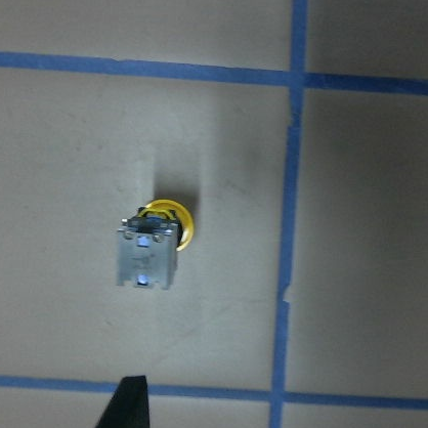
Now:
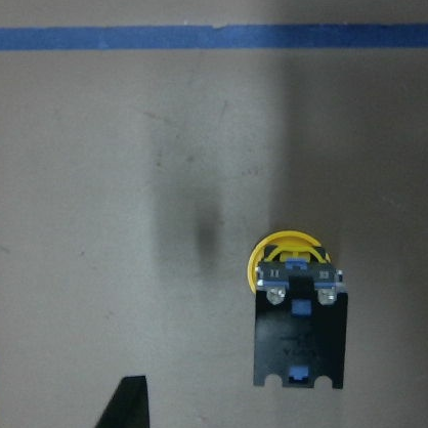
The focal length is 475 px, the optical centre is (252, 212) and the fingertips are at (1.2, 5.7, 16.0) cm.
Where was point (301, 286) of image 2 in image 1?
[145, 230]
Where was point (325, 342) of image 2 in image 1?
[158, 262]
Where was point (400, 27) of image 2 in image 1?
[239, 69]
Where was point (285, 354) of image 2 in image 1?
[134, 268]
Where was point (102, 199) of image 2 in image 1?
[40, 170]
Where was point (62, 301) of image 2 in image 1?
[12, 239]
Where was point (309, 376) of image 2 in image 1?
[149, 281]
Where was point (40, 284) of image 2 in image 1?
out of view
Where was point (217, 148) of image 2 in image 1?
[117, 141]
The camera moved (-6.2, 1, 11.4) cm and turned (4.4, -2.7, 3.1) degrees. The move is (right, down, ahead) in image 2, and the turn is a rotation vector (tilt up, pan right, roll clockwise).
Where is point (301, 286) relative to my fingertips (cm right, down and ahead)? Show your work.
Match in image 1: (145, 230)
Lens distortion: small
Without the rotation = (145, 230) rotated by (-4.4, 2.7, -3.1) degrees = (170, 272)
Disparity in x = 170 - 301 = -131 px
Pixels from centre = 170 - 252 = -82 px
Depth = (focal length * move right - pixels from centre * move ahead) / disparity = (475 * (-6.2) - (-82) * 11.4) / (-131) = (-2945 - (-934.8)) / (-131) = -2010.2 / (-131) = 15.3 cm
Right of the camera = (x - centre x) * depth / focal length = (301 - 252) * 15.3 / 475 = 1.6 cm
Down from the camera = (y - centre y) * depth / focal length = (286 - 212) * 15.3 / 475 = 2.4 cm
Offset = (right, down, depth) - fingertips = (1.6, 2.4, 15.3) - (1.2, 5.7, 16.0) = (0.4, -3.3, -0.7) cm
Between the fingers? no
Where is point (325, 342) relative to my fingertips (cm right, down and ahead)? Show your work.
Match in image 1: (158, 262)
Lens distortion: small
Without the rotation = (158, 262) rotated by (-4.4, 2.7, -3.1) degrees = (184, 303)
Disparity in x = 184 - 325 = -141 px
Pixels from centre = 184 - 252 = -68 px
Depth = (focal length * move right - pixels from centre * move ahead) / disparity = (475 * (-6.2) - (-68) * 11.4) / (-141) = (-2945 - (-775.2)) / (-141) = -2169.8 / (-141) = 15.4 cm
Right of the camera = (x - centre x) * depth / focal length = (325 - 252) * 15.4 / 475 = 2.4 cm
Down from the camera = (y - centre y) * depth / focal length = (342 - 212) * 15.4 / 475 = 4.2 cm
Offset = (right, down, depth) - fingertips = (2.4, 4.2, 15.4) - (1.2, 5.7, 16.0) = (1.2, -1.5, -0.6) cm
Between the fingers? maybe
